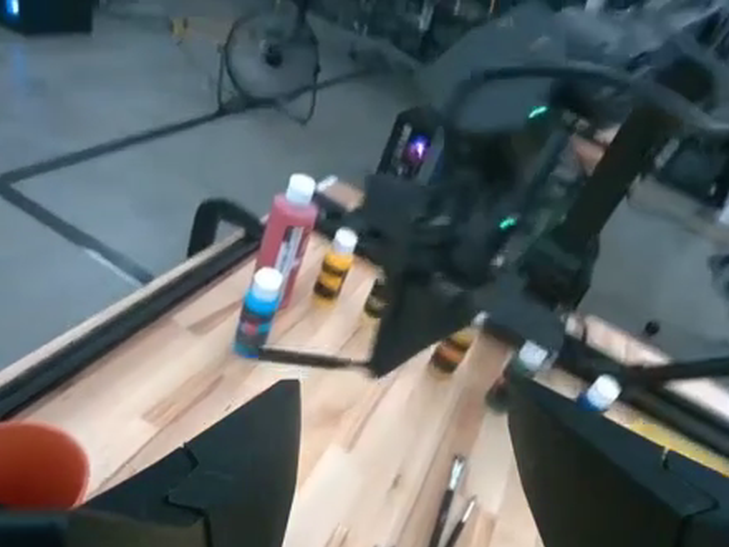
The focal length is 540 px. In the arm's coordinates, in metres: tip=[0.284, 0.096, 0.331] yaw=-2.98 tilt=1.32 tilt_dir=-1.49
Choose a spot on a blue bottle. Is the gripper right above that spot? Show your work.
Blue bottle: at (262, 310)
Where the gripper would land: below the picture
Error right in the picture ≈ -0.038 m
Error up in the picture ≈ 0.358 m
Picture right, in the arm's axes = (cos(yaw), sin(yaw)) = (cos(-2.98), sin(-2.98)) = (-0.987, -0.161)
Picture up, in the arm's axes = (-sin(yaw), cos(yaw)) = (0.161, -0.987)
Move = error right × picture right + error up × picture up = -0.038 × (-0.987, -0.161) + 0.358 × (0.161, -0.987) = (0.095, -0.347) m
New position = tip + move = (0.284, 0.096) + (0.095, -0.347) = (0.379, -0.251) m
Length of the move = √(0.095² + (-0.347)²) = 0.360 m
Lined up (within 0.02 m)? 0.360 ≥ 0.02, so no
